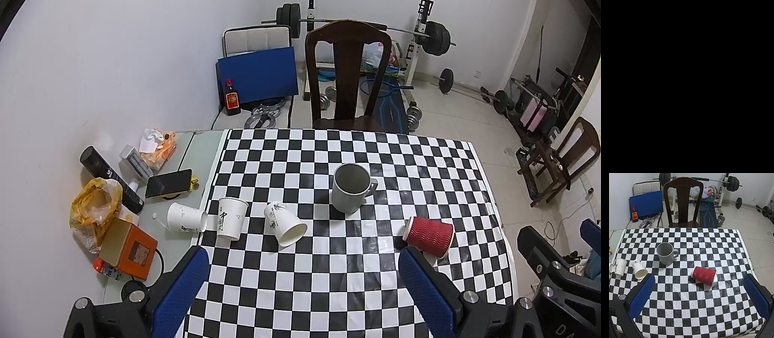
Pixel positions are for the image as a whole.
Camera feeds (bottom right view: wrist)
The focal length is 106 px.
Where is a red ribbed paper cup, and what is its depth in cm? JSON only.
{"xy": [704, 275], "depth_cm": 47.6}
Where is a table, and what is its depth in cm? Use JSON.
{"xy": [683, 299], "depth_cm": 45.8}
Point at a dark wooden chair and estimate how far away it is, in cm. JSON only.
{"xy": [683, 201], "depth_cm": 109.0}
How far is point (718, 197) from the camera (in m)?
2.23
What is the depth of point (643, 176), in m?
1.29
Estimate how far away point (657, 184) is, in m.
1.12
